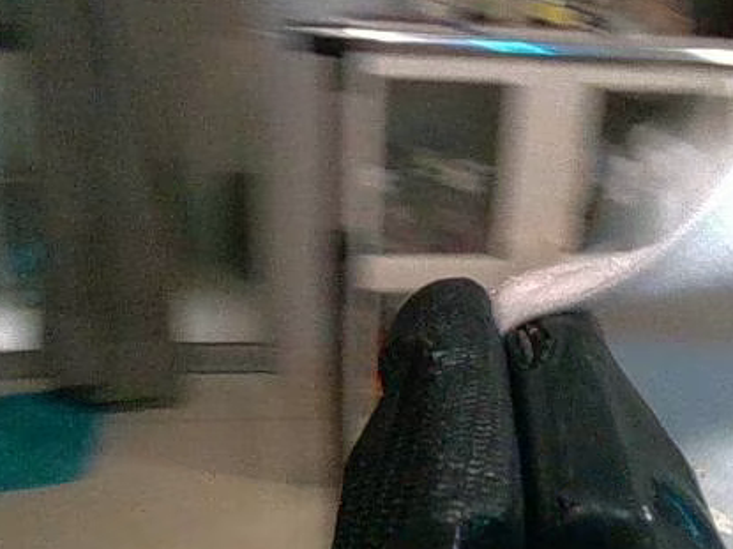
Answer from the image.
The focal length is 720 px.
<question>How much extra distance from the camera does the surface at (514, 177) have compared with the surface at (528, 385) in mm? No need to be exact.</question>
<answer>990</answer>
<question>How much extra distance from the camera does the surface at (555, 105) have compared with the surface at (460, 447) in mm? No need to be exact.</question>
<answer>971</answer>
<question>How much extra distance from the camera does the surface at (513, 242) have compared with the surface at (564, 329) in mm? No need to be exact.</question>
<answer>1009</answer>
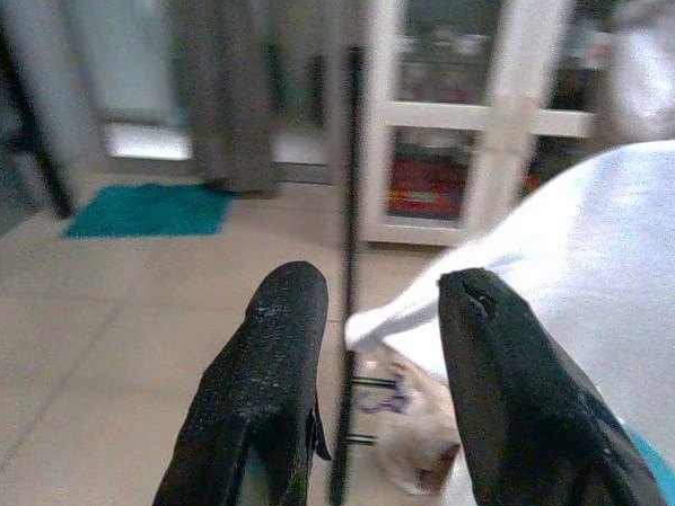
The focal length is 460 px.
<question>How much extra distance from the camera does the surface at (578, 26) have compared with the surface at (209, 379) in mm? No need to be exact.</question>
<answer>899</answer>
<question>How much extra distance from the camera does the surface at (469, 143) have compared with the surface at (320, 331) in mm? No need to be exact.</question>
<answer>1030</answer>
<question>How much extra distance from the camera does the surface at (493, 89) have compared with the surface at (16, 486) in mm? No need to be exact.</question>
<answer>175</answer>
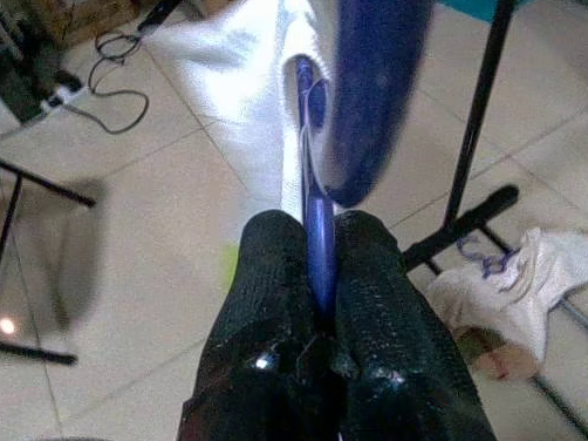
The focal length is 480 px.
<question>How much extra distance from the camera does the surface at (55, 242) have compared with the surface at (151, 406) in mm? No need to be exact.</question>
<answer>242</answer>
